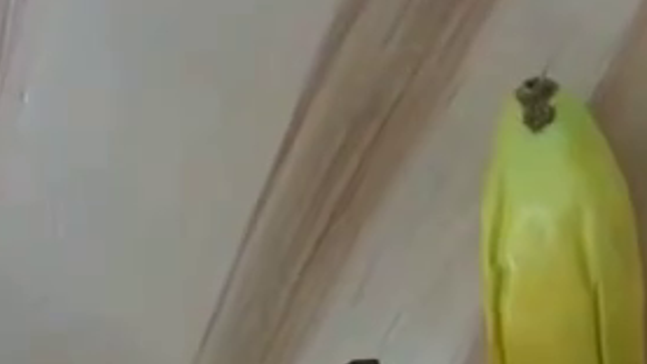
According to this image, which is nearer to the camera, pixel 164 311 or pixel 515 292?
pixel 515 292

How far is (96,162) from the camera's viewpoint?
145mm

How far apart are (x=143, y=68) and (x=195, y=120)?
1.2cm

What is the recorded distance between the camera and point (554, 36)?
12.0 cm

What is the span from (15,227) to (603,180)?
0.107 metres

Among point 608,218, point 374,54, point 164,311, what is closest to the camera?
point 608,218

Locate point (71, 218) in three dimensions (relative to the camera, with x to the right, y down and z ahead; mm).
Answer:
(-44, 7, 149)

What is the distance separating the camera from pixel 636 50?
11.8 centimetres

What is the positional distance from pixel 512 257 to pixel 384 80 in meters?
0.040

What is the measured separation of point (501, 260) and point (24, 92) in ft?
0.289

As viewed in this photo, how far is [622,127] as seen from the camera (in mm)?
121

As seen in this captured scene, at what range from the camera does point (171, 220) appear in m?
0.145

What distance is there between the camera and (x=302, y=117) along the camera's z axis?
134 mm

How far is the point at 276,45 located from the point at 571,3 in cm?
4.9

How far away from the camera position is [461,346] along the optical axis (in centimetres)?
13.8

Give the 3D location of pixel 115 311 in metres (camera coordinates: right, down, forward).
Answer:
(-0.038, 0.025, 0.152)

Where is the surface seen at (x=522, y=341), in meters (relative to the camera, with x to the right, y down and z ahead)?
(0.028, 0.023, 0.104)

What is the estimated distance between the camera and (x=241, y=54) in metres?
0.134

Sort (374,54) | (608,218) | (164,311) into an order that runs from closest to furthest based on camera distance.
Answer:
(608,218), (374,54), (164,311)

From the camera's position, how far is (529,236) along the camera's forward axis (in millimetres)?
104

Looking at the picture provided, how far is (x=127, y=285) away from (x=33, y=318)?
0.021m

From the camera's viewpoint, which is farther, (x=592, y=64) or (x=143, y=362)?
(x=143, y=362)

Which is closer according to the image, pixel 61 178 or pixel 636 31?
pixel 636 31
